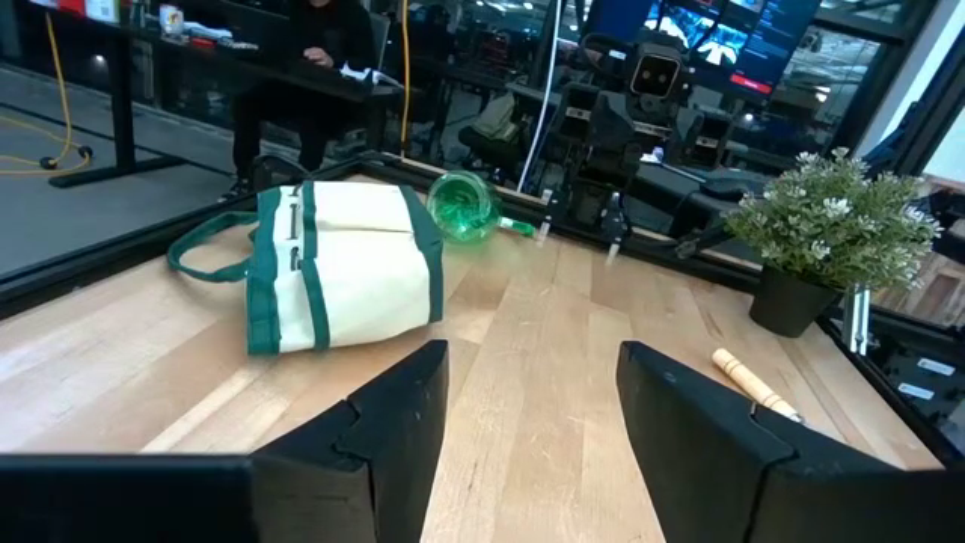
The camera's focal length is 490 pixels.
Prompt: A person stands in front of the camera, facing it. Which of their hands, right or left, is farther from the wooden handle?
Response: Right.

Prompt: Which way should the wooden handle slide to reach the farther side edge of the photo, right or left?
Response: Left.

